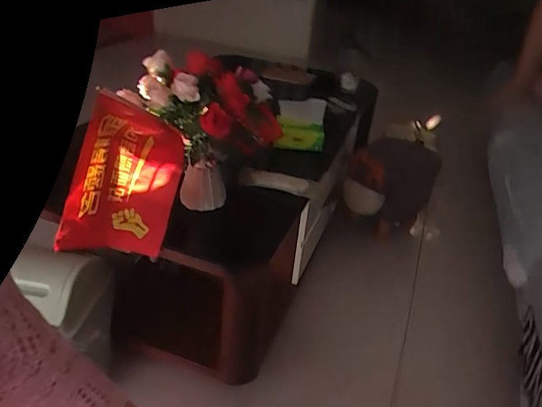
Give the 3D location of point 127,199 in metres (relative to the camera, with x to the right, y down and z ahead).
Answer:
(-0.261, -0.007, 0.839)

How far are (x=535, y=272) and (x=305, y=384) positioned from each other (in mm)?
759

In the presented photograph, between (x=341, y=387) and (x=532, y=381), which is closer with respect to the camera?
(x=532, y=381)

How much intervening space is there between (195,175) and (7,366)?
713mm

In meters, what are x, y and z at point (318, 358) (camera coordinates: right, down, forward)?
(0.147, 0.484, 1.437)

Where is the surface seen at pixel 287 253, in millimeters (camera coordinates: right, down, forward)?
(39, 122, 1120)

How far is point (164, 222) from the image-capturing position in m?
0.878

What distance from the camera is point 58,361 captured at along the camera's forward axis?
27.3cm

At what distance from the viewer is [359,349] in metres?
1.424

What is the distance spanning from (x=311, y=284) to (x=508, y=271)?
593mm

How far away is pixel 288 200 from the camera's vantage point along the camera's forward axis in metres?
1.053

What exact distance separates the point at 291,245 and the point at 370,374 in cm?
56.1

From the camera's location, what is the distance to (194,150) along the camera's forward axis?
849mm

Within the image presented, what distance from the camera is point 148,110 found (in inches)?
32.48

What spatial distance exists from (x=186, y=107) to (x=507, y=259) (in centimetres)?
78.9

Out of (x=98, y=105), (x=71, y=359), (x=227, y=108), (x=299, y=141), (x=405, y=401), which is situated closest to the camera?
(x=71, y=359)

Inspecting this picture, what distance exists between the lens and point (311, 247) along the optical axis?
120.0cm

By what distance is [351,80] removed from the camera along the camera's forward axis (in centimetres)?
154.8

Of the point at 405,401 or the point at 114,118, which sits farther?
the point at 405,401

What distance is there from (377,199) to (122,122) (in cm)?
82.2

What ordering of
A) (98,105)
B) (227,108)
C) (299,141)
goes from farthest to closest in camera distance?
(299,141) → (227,108) → (98,105)

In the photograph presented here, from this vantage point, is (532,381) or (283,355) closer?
(532,381)

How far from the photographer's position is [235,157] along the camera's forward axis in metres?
1.058
